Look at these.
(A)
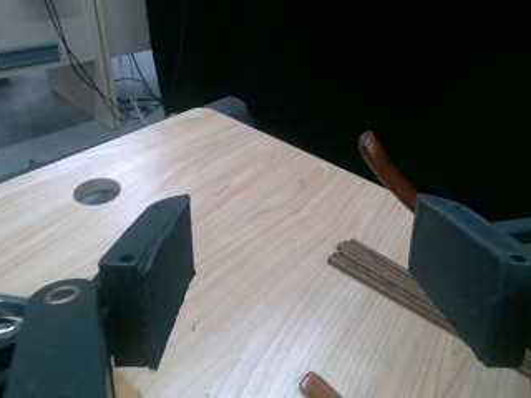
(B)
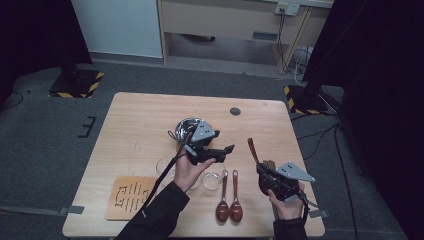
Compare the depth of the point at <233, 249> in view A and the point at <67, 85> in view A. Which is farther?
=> The point at <67, 85> in view A is further.
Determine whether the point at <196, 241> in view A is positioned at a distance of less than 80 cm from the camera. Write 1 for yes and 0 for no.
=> 1
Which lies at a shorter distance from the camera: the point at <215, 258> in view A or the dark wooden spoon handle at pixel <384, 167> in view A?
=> Should be the dark wooden spoon handle at pixel <384, 167> in view A.
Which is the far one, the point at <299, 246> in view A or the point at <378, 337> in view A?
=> My answer is the point at <299, 246> in view A.
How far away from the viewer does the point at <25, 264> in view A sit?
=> Looks like 31.5 cm.
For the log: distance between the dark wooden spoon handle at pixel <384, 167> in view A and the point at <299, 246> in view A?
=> It's about 21.5 cm.
